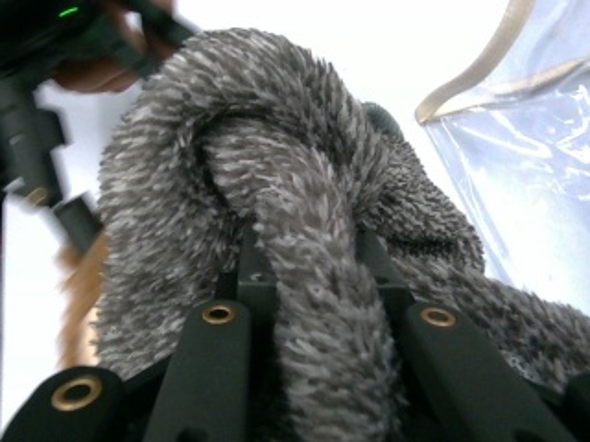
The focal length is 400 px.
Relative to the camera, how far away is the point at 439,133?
0.868 ft

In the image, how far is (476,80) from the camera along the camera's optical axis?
206mm

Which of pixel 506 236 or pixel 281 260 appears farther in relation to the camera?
pixel 506 236

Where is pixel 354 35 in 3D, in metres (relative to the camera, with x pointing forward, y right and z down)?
(0.306, 0.045, -0.140)

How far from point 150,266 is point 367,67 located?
0.815ft

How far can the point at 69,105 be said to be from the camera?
29.0cm

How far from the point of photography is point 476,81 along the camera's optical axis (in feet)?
0.683

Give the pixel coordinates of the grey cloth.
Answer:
(281, 174)

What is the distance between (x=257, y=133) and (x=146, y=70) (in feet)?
0.384

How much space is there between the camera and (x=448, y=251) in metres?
0.119

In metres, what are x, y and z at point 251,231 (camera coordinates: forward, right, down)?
(0.095, -0.010, 0.002)

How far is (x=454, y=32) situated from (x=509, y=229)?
0.519ft

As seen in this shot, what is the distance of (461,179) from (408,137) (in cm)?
4.3

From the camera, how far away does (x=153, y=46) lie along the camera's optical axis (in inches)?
7.15

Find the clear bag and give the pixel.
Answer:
(574,139)

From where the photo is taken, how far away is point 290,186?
0.279ft

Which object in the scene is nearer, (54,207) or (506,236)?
(54,207)

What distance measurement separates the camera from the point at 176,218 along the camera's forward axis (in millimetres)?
92

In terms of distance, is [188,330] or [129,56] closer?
[188,330]
